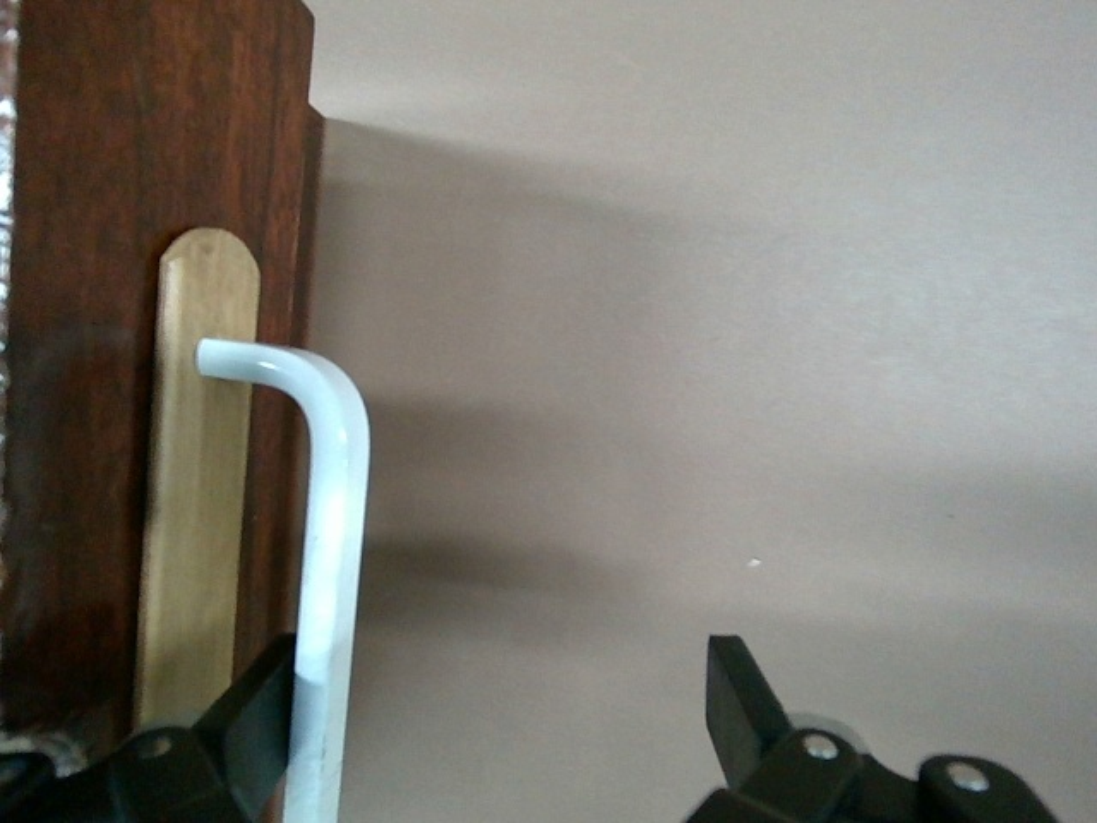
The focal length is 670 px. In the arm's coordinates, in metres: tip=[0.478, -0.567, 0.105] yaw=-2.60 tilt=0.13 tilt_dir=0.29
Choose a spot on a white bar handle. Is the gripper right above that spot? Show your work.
White bar handle: at (333, 407)
Where the gripper would land: (562, 552)
Gap right in the picture: about -0.027 m
Gap up in the picture: about 0.068 m
Picture right, in the arm's axes = (cos(yaw), sin(yaw)) = (cos(-2.60), sin(-2.60)) = (-0.857, -0.516)
Picture up, in the arm's axes = (-sin(yaw), cos(yaw)) = (0.516, -0.857)
Move = gap right * picture right + gap up * picture up = -0.027 * (-0.857, -0.516) + 0.068 * (0.516, -0.857) = (0.058, -0.044) m
Goal = tip + move = (0.478, -0.567) + (0.058, -0.044) = (0.536, -0.611) m
Length of the move = sqrt(0.058^2 + (-0.044)^2) = 0.073 m
Lined up (within 0.02 m)? 0.073 >= 0.02, so no
